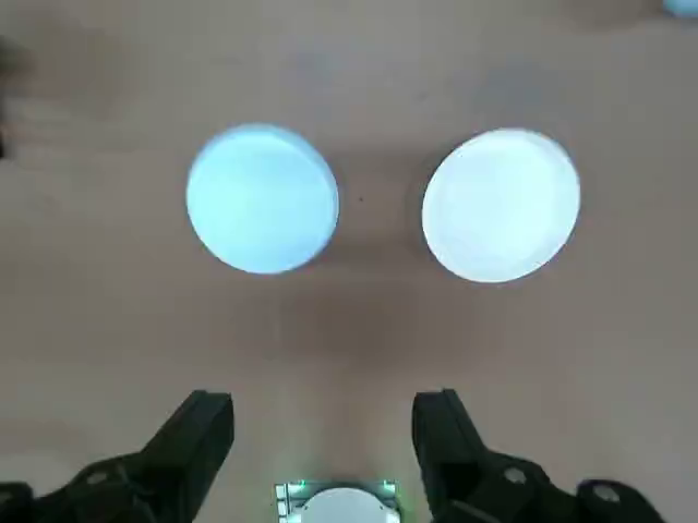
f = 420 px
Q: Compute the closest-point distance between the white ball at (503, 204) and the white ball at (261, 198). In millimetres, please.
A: roughly 97 mm
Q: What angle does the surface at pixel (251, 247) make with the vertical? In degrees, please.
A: roughly 68 degrees
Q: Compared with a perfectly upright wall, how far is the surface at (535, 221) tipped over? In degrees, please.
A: roughly 85 degrees
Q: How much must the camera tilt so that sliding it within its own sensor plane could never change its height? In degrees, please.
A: roughly 22 degrees
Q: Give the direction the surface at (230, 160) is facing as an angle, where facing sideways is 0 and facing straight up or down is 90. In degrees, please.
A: roughly 88 degrees
